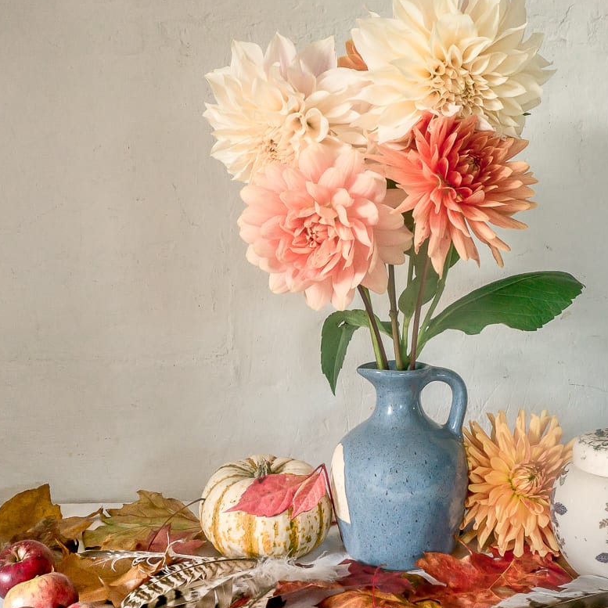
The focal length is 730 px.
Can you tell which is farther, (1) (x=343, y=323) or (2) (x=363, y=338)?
(2) (x=363, y=338)

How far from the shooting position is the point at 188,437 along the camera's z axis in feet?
3.96

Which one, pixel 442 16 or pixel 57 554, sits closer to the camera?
pixel 442 16

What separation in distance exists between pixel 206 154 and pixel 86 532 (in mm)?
579

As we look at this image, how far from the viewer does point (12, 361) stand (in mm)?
1195

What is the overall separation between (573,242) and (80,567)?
83cm

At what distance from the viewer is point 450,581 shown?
81 centimetres

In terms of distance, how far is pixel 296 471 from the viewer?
95 centimetres

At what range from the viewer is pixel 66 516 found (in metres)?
1.13

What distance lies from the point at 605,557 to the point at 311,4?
855 mm

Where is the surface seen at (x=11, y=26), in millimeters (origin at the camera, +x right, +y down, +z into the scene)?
(-448, -426, 1127)

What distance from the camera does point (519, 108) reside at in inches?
28.4

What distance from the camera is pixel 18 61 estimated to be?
3.71 feet

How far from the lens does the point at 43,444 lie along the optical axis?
1.22 m

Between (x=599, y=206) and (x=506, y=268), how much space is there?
0.54 feet

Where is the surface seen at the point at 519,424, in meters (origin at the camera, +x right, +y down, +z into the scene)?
(0.26, 0.15, 0.89)

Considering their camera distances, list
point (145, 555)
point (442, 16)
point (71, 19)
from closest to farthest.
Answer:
point (442, 16) < point (145, 555) < point (71, 19)

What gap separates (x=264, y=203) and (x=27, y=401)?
2.24ft

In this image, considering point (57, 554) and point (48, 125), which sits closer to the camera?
point (57, 554)

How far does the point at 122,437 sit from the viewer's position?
1209 millimetres

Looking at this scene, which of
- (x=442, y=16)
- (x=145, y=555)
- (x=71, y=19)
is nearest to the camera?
(x=442, y=16)

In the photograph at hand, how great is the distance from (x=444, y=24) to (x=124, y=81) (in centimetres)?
61

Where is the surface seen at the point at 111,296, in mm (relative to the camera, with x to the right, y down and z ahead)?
(-308, -11, 1177)
